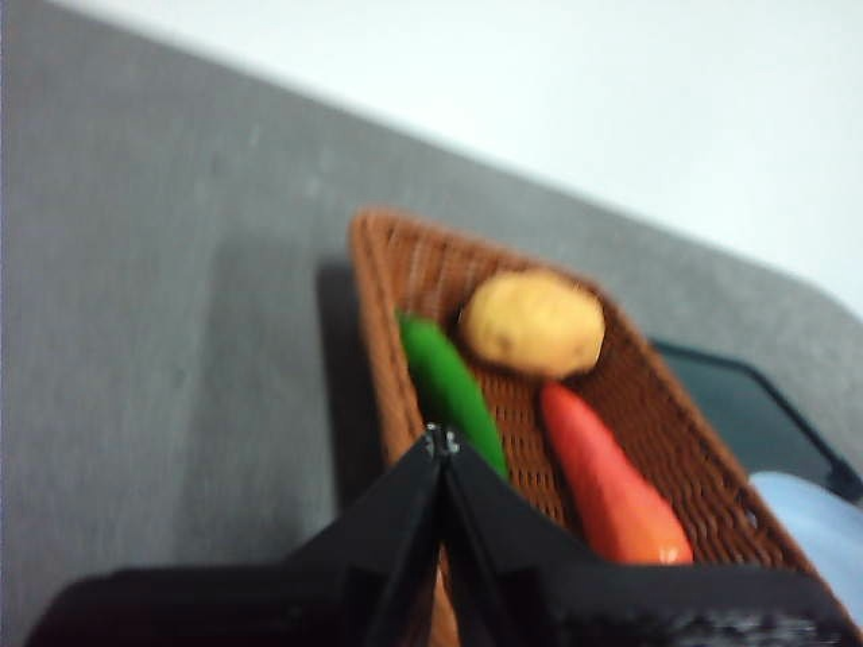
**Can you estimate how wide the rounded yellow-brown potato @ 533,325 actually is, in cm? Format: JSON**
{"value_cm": 9}

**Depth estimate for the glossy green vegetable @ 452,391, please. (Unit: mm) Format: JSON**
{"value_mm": 294}

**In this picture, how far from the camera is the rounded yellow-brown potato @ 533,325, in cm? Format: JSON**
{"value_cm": 35}

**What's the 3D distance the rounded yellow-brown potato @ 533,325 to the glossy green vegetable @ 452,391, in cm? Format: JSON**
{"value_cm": 8}

